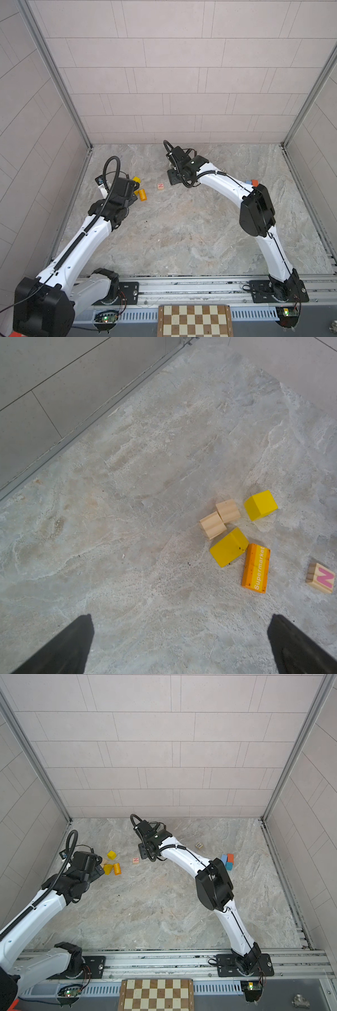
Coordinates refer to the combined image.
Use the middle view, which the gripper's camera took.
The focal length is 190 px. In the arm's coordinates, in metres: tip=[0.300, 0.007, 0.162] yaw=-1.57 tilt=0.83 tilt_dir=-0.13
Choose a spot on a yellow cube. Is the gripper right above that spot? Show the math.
Yellow cube: pixel (261, 505)
Going straight down, the gripper lands at: (161, 604)
Gap right in the image ≈ 0.137 m
Gap up in the image ≈ 0.122 m
Image right, in the arm's axes = (cos(yaw), sin(yaw)) = (cos(-1.57), sin(-1.57)) = (0.001, -1.000)
Image up, in the arm's axes = (-sin(yaw), cos(yaw)) = (1.000, 0.001)
Move = gap right × image right + gap up × image up = 0.137 × (0.001, -1.000) + 0.122 × (1.000, 0.001) = (0.122, -0.137) m
New position = tip + move = (0.300, 0.007) + (0.122, -0.137) = (0.422, -0.130) m
Length of the move = √(0.122² + (-0.137)²) = 0.183 m
Lined up (within 0.02 m)? 0.183 ≥ 0.02, so no
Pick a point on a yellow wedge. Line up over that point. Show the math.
Yellow wedge: pixel (228, 547)
Going straight down, the gripper lands at: (161, 604)
Gap right in the image ≈ 0.087 m
Gap up in the image ≈ 0.067 m
Image right, in the arm's axes = (cos(yaw), sin(yaw)) = (cos(-1.57), sin(-1.57)) = (0.001, -1.000)
Image up, in the arm's axes = (-sin(yaw), cos(yaw)) = (1.000, 0.001)
Move = gap right × image right + gap up × image up = 0.087 × (0.001, -1.000) + 0.067 × (1.000, 0.001) = (0.067, -0.087) m
New position = tip + move = (0.300, 0.007) + (0.067, -0.087) = (0.367, -0.080) m
Length of the move = √(0.067² + (-0.087)²) = 0.110 m
Lined up before moving (within 0.02 m)? 0.110 ≥ 0.02, so no
